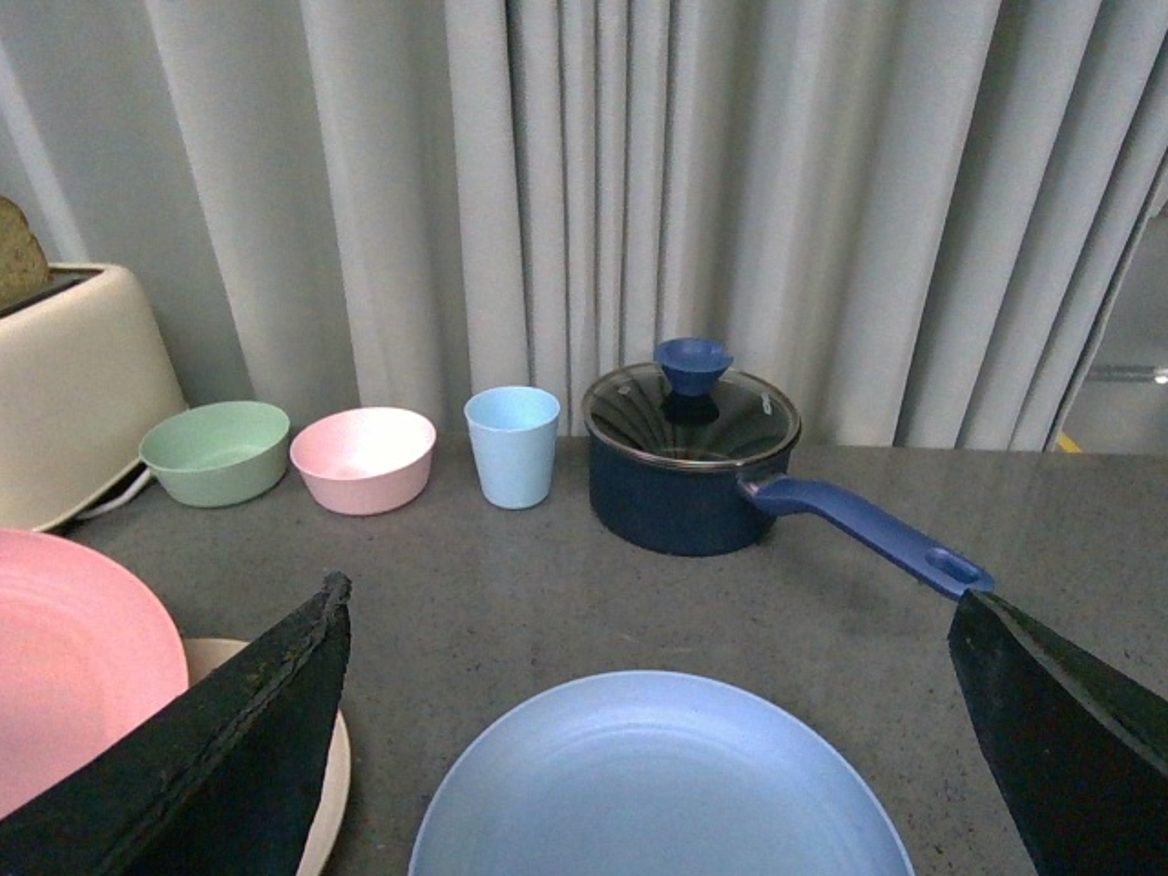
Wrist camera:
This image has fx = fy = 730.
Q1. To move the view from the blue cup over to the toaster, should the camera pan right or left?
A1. left

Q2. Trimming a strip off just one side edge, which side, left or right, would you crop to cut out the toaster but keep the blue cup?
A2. left

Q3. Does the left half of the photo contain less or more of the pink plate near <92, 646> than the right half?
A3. more

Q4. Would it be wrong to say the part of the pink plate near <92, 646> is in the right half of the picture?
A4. yes

